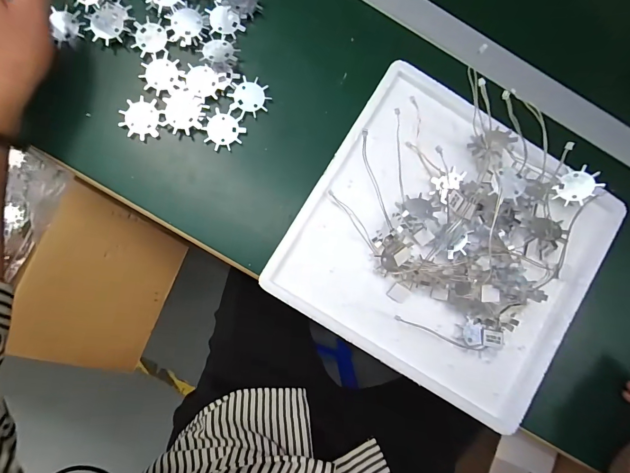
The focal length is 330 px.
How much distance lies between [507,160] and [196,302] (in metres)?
0.932

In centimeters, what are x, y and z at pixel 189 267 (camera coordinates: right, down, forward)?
(-38.0, 9.3, 100.9)

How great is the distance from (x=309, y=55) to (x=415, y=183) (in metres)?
0.167

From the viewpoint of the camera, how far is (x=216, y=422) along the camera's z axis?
17.13 inches

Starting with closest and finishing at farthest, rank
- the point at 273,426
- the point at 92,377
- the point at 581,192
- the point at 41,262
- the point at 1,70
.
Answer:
the point at 1,70, the point at 581,192, the point at 273,426, the point at 41,262, the point at 92,377

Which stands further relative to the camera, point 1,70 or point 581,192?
point 581,192

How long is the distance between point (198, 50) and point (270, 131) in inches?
3.97

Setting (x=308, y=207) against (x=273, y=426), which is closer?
(x=308, y=207)

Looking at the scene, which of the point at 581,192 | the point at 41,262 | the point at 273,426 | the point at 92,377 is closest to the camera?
the point at 581,192

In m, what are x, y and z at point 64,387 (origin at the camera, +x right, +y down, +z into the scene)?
(-0.677, 0.409, 0.900)

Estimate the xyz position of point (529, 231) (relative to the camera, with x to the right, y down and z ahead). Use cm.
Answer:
(20.0, -0.5, 31.1)

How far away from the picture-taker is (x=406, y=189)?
0.316m

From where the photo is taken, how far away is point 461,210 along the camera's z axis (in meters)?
0.293

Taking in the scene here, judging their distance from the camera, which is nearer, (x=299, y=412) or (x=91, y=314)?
(x=299, y=412)

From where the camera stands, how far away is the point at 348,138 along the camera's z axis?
309 millimetres

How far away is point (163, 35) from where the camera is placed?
318 millimetres

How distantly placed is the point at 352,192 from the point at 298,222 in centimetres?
5.9

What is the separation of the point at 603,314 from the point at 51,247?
0.769 meters

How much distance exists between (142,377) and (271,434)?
699 millimetres

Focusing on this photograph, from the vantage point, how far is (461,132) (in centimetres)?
32.5

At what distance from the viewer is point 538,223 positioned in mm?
310

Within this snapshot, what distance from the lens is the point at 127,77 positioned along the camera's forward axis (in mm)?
314

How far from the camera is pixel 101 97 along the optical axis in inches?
12.31
